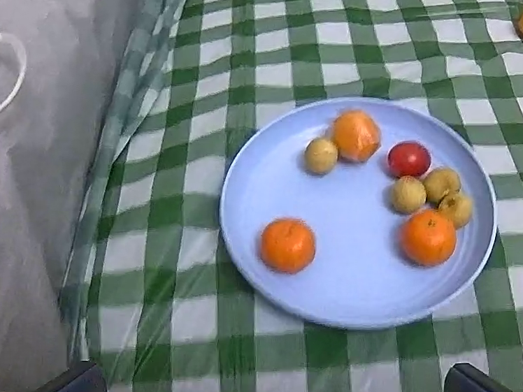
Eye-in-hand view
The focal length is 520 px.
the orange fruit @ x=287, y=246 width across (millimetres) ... 37
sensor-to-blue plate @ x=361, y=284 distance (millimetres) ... 349
